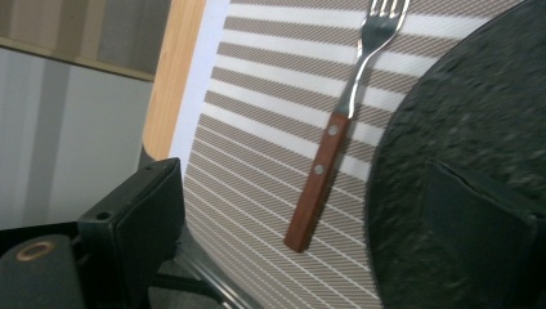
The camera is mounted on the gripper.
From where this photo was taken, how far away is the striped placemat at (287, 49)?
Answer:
Roughly 0.211 meters from the viewpoint.
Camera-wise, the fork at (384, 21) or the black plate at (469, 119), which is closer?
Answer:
The black plate, it seems.
